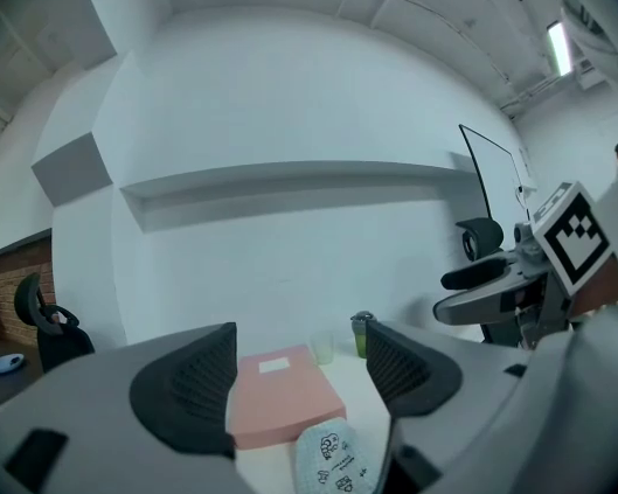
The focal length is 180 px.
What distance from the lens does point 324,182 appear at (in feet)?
2.620

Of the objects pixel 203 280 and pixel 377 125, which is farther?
pixel 377 125

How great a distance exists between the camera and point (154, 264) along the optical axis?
0.576 metres

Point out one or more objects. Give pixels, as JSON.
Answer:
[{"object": "pouch", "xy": [333, 470]}]

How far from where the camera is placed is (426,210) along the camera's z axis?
98.0 centimetres

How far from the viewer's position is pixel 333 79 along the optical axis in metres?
0.684

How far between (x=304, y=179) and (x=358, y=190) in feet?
0.922

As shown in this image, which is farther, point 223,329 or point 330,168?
point 330,168

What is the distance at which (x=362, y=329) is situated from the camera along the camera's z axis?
1.729 ft

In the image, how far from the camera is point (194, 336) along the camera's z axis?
64 millimetres

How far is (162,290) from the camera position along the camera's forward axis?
0.579 meters

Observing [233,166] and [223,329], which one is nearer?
[223,329]

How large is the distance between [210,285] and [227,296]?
7.8cm

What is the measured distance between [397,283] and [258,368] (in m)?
0.760

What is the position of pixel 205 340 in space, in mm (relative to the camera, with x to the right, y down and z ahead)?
(-44, 40, 64)

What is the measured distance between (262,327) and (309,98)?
1010 mm

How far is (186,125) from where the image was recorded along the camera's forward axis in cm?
49.0

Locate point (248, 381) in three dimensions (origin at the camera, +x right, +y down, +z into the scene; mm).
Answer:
(-164, 374, 408)
